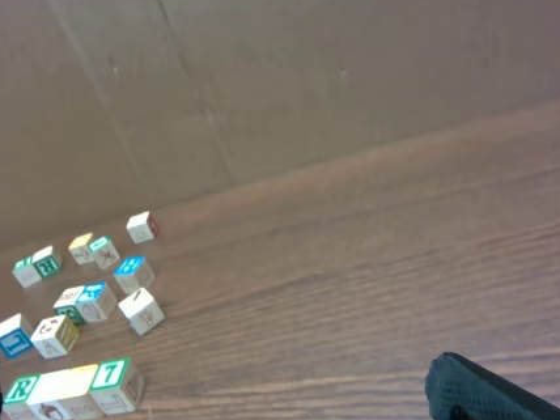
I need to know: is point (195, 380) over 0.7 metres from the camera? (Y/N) N
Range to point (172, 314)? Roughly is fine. 0.42 metres
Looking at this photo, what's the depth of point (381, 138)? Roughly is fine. 0.60 metres
